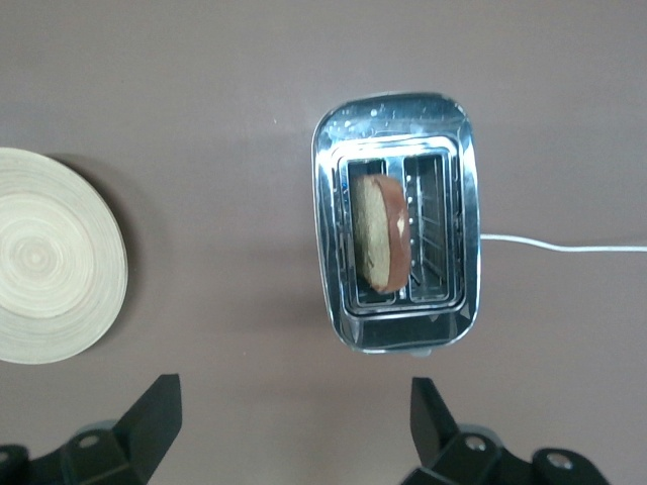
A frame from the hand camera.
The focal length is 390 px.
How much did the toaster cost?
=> I can't tell the toaster's price from the photo.
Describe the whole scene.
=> A shiny metal toaster with a slice of bread in its left slot sits on a plain grey-brown surface, with a white cord running off to the right. A round, pale item with concentric rings is partly visible on the left. Two black gripper fingers reach in from the bottom edge.
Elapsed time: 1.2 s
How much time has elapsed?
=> The elapsed time is 1.2 s.
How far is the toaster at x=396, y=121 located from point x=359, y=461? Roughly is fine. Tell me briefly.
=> Just about 0.52 m.
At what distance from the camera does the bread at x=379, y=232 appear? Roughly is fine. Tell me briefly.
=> It's roughly 0.34 m from the lens.
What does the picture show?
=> It shows a top-down view of a silver toaster holding a slice of bread, with a round pale item to the left and black gripper fingers below.
